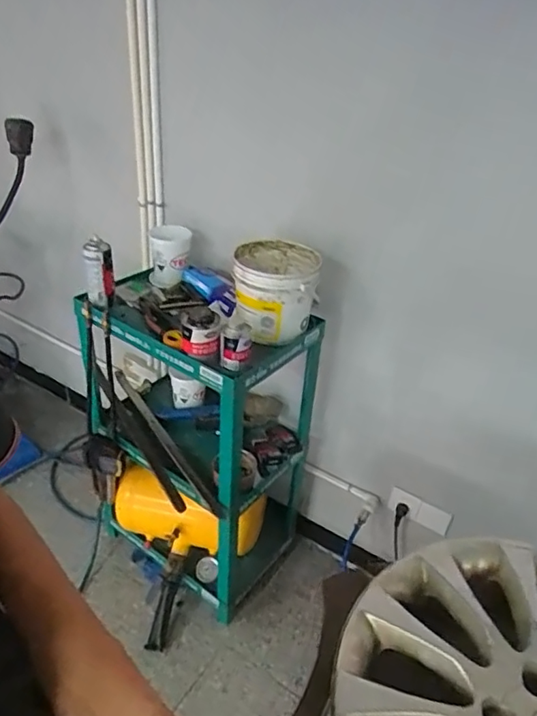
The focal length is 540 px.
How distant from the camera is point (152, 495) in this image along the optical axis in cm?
155.6

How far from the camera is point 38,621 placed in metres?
0.399

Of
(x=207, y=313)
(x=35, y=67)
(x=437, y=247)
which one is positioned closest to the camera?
(x=437, y=247)

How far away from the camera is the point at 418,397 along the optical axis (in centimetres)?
145.5

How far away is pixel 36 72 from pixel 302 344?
1.232 m

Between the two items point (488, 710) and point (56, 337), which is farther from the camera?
point (56, 337)

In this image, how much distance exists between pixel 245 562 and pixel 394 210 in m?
1.130

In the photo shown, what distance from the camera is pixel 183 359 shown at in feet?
3.979

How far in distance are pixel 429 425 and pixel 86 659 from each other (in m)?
1.229

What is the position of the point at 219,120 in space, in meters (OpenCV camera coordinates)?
(-0.113, -0.549, 1.254)

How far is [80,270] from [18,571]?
1707 millimetres

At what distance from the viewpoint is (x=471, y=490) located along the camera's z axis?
1476 mm

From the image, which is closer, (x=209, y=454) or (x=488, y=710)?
(x=488, y=710)

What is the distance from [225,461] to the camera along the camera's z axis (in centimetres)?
129.7

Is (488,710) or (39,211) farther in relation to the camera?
(39,211)

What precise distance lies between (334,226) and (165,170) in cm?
56.8

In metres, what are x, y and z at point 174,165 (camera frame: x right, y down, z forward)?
(-0.260, -0.531, 1.498)

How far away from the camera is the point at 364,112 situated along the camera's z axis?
79.4 centimetres

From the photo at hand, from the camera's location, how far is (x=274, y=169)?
1.189 m

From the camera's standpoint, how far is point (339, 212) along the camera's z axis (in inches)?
47.10

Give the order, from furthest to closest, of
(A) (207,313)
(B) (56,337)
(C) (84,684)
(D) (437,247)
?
1. (B) (56,337)
2. (A) (207,313)
3. (D) (437,247)
4. (C) (84,684)

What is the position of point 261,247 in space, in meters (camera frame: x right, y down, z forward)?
(-0.018, -0.278, 1.364)

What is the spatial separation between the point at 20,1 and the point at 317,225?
1.177 meters
